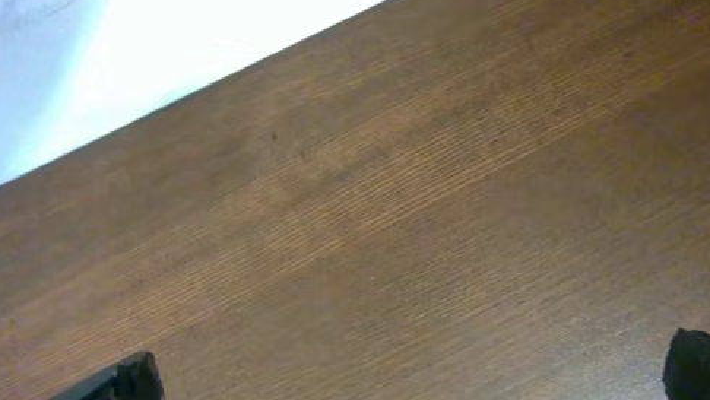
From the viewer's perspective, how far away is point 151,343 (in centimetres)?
31.7

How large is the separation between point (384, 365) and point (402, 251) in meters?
0.072

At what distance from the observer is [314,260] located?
31.3cm

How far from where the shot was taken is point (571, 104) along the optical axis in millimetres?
311

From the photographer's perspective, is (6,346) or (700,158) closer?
(700,158)

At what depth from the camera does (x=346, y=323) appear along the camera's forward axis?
30.3 centimetres

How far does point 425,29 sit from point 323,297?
19.9cm

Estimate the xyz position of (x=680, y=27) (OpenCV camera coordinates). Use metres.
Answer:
(0.225, -0.120, 0.311)

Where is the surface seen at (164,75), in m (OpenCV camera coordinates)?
(-0.131, -0.086, 0.338)

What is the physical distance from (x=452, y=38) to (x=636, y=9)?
131 mm

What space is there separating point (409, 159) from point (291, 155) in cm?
8.1

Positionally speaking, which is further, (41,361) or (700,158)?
(41,361)

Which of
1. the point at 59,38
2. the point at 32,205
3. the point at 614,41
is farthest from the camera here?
the point at 32,205

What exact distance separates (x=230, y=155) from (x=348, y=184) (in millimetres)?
86

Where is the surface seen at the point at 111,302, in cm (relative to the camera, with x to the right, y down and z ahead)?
(-16.1, 6.9, 32.6)

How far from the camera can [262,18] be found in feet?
1.056

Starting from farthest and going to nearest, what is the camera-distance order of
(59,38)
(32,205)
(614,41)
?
(32,205) → (614,41) → (59,38)

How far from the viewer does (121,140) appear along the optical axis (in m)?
0.348

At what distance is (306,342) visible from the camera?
0.997 ft

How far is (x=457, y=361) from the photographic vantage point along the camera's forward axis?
0.948 feet

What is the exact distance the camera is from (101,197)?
342mm

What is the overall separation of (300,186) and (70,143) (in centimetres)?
16.7

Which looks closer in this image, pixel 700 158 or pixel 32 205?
pixel 700 158
